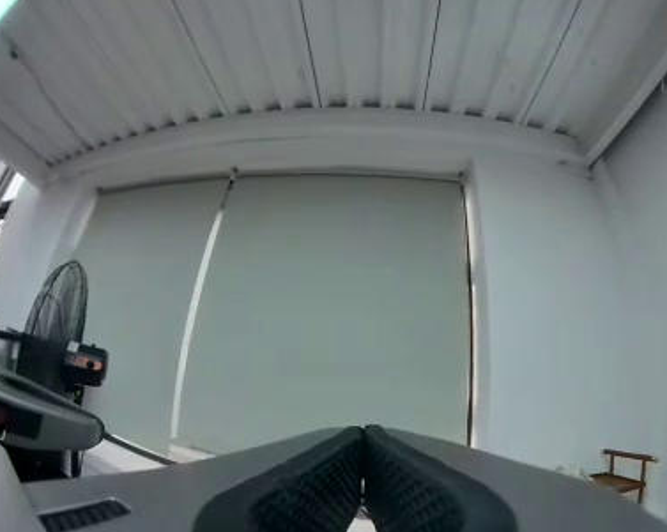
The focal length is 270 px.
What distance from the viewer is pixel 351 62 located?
168.3 centimetres

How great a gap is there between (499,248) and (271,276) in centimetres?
154.7

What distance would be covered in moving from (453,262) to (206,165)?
231.6 cm

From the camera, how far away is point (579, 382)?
3.585 feet

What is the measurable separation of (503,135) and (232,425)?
2.873 m

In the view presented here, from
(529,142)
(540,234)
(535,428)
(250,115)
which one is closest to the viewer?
(535,428)

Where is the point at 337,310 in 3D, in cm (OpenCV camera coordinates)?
(2.1, 28.8, 173.0)

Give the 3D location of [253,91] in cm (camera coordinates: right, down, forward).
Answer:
(-66.8, -143.1, 198.1)

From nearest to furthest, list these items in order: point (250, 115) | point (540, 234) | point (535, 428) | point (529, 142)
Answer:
point (535, 428), point (540, 234), point (529, 142), point (250, 115)

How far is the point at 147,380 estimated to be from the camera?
172.7 centimetres

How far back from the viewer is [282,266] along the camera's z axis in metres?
1.917

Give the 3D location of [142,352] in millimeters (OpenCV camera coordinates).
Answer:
(-1508, 648, 1823)

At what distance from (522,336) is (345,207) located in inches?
59.28

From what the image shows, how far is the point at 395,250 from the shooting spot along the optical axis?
6.057 ft

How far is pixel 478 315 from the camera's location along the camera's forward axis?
4.933 ft

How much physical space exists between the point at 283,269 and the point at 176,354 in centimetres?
101.9

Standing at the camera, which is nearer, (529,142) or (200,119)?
(529,142)

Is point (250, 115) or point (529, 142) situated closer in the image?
point (529, 142)

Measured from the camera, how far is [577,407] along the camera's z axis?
1.039 m

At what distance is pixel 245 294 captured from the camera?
186.9cm

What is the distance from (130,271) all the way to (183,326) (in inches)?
34.36

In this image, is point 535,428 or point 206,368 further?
point 206,368

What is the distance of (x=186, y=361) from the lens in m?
1.734
